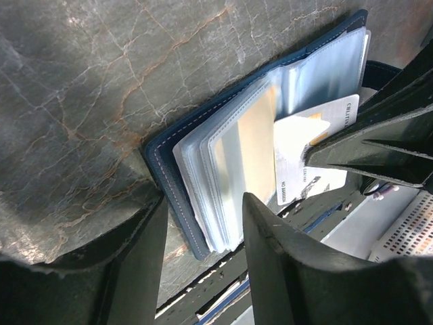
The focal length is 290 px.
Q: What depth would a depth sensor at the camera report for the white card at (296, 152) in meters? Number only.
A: 0.188
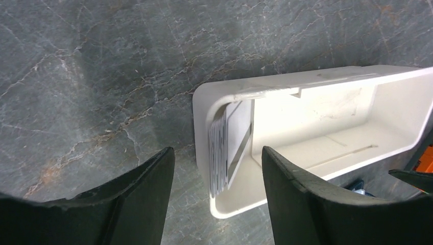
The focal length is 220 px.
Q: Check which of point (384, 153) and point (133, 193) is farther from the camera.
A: point (384, 153)
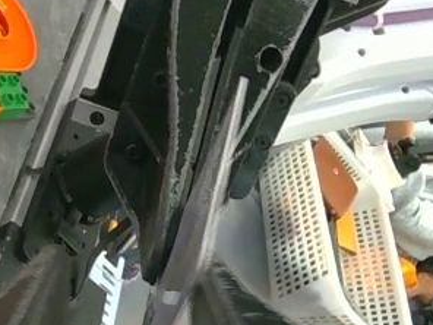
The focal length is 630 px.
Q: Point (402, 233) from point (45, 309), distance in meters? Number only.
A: 1.706
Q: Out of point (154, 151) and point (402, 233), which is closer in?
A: point (154, 151)
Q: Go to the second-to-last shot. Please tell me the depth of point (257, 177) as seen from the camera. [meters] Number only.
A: 0.204
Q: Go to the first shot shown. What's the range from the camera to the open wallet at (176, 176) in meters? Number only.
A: 0.139
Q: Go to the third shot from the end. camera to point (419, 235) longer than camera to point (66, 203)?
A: yes
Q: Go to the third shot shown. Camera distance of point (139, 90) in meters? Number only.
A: 0.231
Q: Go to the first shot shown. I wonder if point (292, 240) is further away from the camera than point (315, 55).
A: no
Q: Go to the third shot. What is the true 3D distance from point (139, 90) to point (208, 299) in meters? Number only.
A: 0.135
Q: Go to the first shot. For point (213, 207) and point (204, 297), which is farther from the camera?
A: point (204, 297)
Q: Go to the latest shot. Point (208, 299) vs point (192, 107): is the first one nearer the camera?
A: yes
